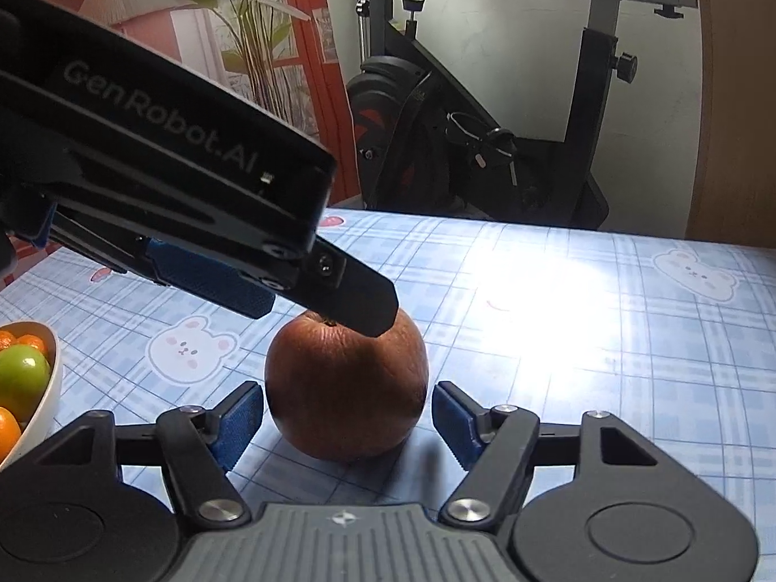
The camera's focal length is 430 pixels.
the red apple at (345,395) observed depth - 11 centimetres
depth at the bowl at (37,428) - 16 centimetres
depth order the green fruit at (18,375) vs the exercise bike at (430,147) - farther - the exercise bike
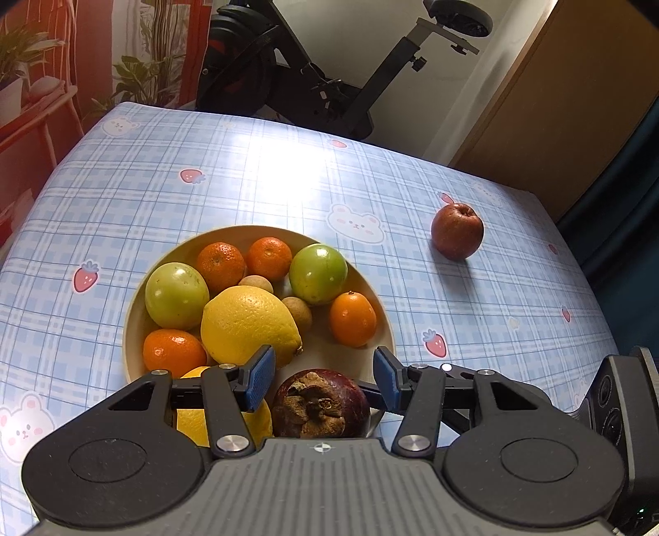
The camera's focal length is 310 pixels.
the large yellow lemon at (243,319) observed depth - 16 centimetres
depth at the exercise bike at (241,78) - 81 centimetres
depth order the red apple at (456,231) vs the green apple at (319,270) - farther - the red apple
